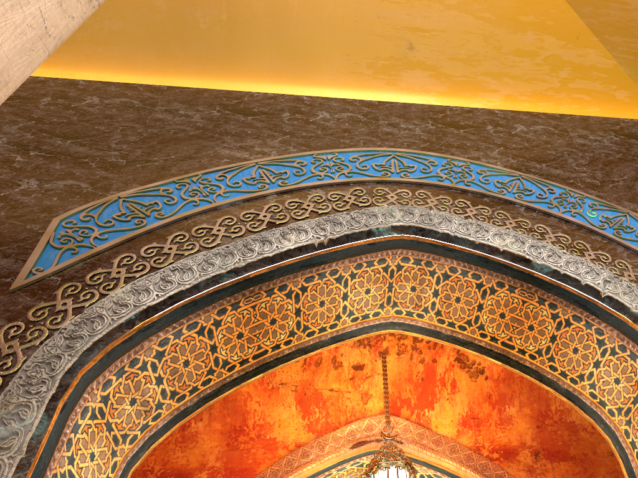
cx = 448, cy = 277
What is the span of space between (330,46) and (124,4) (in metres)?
1.89

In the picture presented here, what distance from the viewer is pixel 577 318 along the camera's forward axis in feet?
13.2

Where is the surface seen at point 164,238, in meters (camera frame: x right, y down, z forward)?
(-1.95, -0.27, 3.65)

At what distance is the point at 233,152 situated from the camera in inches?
179

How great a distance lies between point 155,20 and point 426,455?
5342 mm

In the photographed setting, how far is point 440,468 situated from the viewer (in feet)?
20.4

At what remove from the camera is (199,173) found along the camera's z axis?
4195 mm

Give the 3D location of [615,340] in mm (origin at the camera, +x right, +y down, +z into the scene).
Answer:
(1245, 463, 3884)

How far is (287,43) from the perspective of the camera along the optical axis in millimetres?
5346

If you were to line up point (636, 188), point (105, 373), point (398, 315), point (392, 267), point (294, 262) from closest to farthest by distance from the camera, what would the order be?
1. point (105, 373)
2. point (294, 262)
3. point (392, 267)
4. point (398, 315)
5. point (636, 188)

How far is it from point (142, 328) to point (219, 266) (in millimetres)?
563

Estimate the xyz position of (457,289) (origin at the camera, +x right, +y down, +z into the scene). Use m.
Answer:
(0.09, 0.10, 4.33)

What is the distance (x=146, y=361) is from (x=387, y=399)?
278cm

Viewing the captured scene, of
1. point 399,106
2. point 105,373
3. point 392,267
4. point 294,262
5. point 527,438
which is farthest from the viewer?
point 527,438

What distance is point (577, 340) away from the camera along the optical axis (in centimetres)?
412

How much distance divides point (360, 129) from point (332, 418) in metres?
3.29

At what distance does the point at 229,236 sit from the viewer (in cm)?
376

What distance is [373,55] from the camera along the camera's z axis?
554 cm

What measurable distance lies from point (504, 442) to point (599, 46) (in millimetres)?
4719

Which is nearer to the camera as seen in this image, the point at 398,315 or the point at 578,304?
the point at 578,304

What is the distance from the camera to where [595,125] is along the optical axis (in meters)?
5.96

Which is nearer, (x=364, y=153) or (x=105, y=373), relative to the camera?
(x=105, y=373)

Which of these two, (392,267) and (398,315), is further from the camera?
(398,315)
